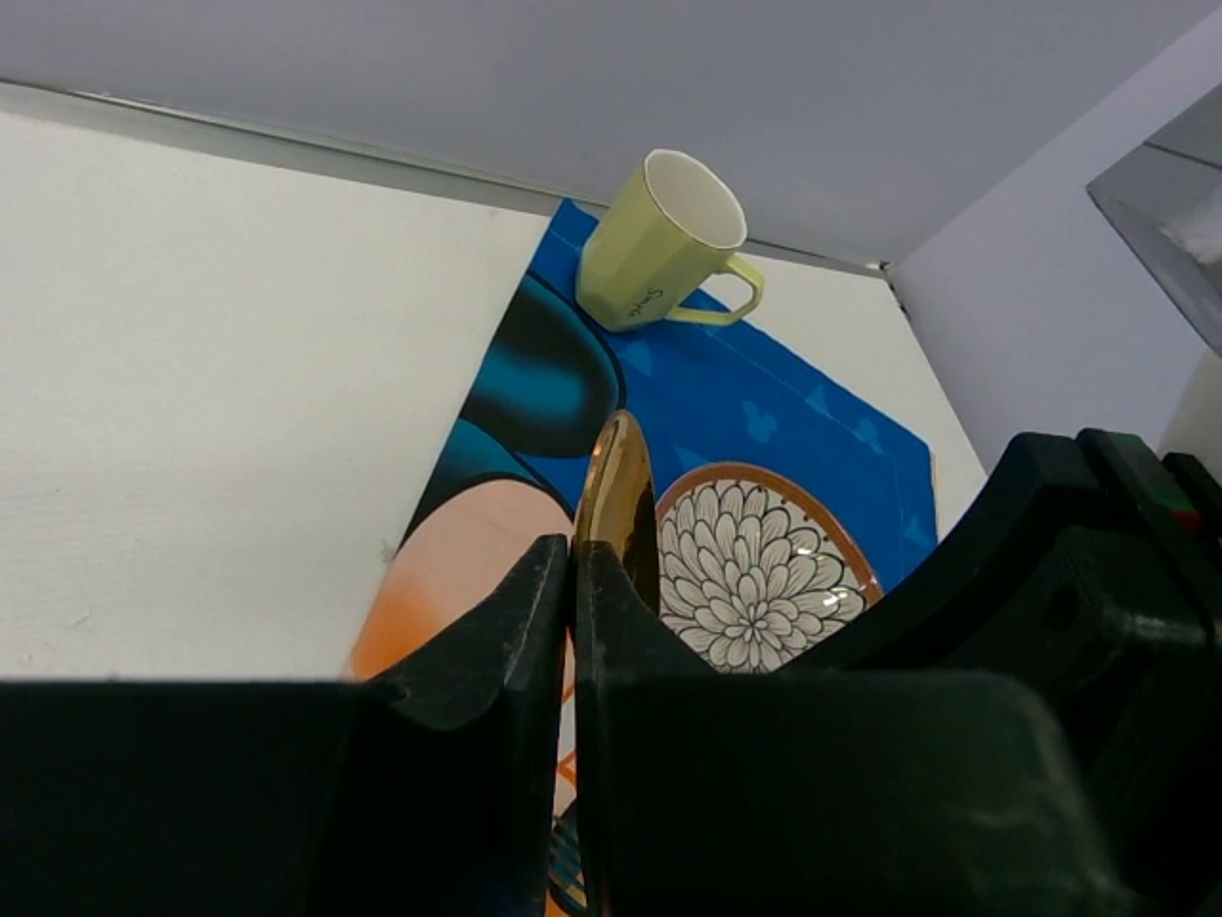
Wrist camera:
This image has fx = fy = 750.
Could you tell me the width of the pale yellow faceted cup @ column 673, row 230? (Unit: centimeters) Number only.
10.4
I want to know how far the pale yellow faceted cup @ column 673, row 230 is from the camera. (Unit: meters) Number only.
0.450
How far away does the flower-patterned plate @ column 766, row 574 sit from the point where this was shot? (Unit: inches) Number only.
19.6
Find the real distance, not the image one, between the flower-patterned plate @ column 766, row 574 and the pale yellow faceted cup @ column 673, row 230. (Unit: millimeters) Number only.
230
